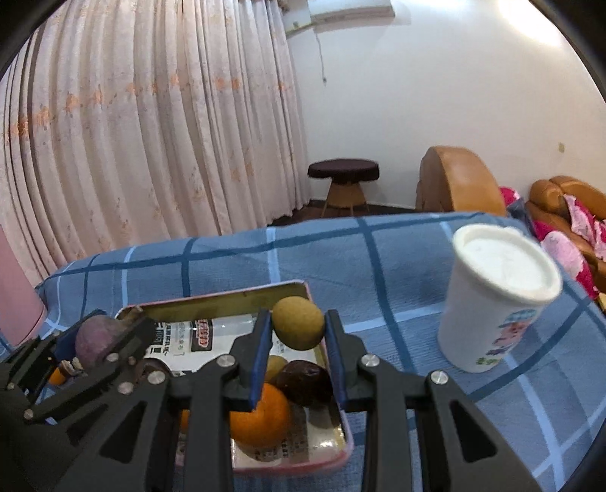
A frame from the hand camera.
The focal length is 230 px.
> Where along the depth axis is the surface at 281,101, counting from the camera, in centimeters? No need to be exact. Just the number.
178
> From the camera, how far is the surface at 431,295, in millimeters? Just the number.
210
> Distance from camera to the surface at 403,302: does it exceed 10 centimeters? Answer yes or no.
yes
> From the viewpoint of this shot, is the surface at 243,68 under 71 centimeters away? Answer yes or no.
no
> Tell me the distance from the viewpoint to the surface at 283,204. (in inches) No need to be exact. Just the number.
86
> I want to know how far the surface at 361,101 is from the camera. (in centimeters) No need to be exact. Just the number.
181
